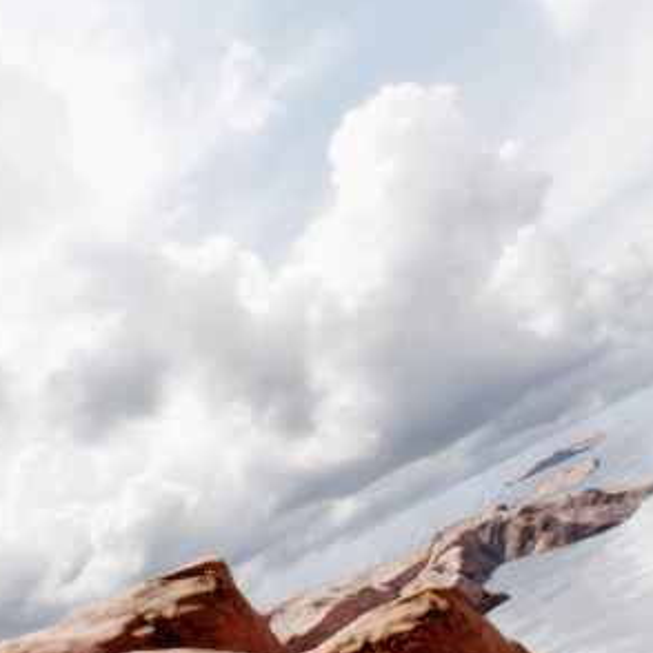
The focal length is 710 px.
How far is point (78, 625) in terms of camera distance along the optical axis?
1200 inches

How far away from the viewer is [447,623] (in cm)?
4438

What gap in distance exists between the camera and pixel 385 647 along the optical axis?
138 ft

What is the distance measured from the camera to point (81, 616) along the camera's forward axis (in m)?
31.7

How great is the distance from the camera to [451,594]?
163 feet

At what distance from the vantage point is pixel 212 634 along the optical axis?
30.2 meters

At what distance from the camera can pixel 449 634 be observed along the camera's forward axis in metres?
43.3

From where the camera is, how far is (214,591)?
32.7 m

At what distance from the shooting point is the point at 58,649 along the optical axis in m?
26.8
